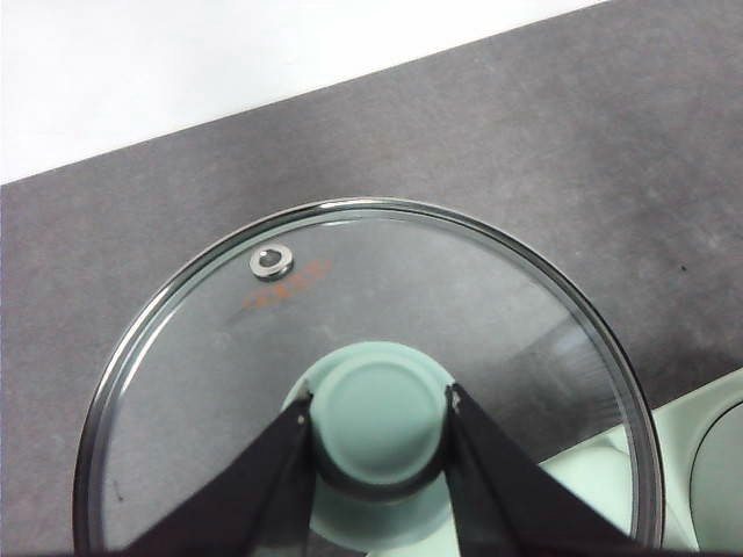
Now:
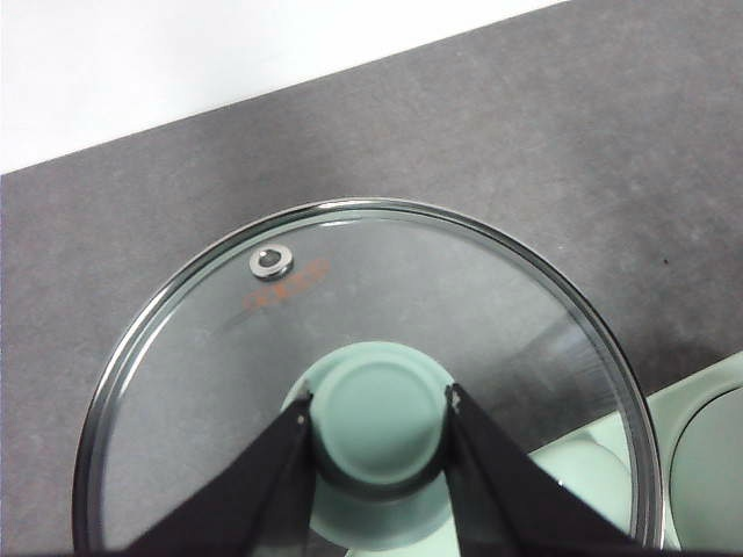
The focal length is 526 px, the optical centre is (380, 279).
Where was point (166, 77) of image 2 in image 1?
[188, 82]
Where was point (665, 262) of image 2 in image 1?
[683, 269]
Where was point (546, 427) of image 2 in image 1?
[564, 433]
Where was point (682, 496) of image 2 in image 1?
[701, 503]
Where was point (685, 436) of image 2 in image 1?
[704, 445]
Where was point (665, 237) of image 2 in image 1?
[683, 244]
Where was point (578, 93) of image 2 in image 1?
[595, 100]
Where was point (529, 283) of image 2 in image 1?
moved
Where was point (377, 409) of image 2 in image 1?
moved
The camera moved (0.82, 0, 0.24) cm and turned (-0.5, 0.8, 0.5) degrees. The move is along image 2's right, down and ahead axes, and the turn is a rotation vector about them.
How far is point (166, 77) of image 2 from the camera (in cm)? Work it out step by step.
Match in image 1: (188, 82)
Lens distortion: small
Without the rotation = (188, 82) rotated by (0.5, -0.8, -0.5) degrees = (177, 77)
Disparity in x = 177 - 166 = 11 px
Pixels from centre = 177 - 380 = -203 px
Depth = (focal length * move right - pixels from centre * move ahead) / disparity = (526 * 0.82 - (-203) * 0.24) / 11 = (431.32 - (-48.72)) / 11 = 480.04 / 11 = 43.6 cm
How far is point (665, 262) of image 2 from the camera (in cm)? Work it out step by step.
Match in image 1: (683, 269)
Lens distortion: small
Without the rotation = (683, 269) rotated by (0.5, -0.8, -0.5) degrees = (673, 262)
Disparity in x = 673 - 665 = 8 px, too small to triangulate
Estimated depth ≈ 43.1 cm
